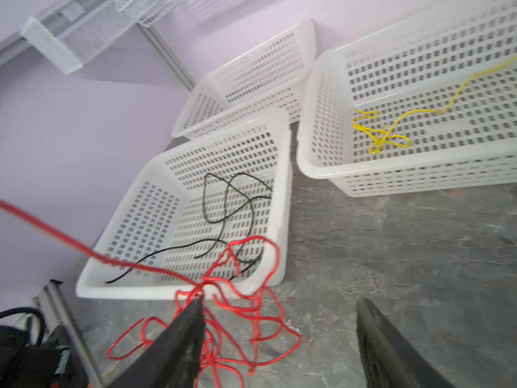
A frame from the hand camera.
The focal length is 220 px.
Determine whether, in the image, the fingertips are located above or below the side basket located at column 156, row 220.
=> below
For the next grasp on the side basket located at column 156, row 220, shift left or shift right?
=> left
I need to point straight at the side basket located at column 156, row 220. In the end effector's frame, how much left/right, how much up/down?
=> left by 248 millimeters; down by 171 millimeters
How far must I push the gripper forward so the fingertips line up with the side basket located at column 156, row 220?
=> about 310 millimeters
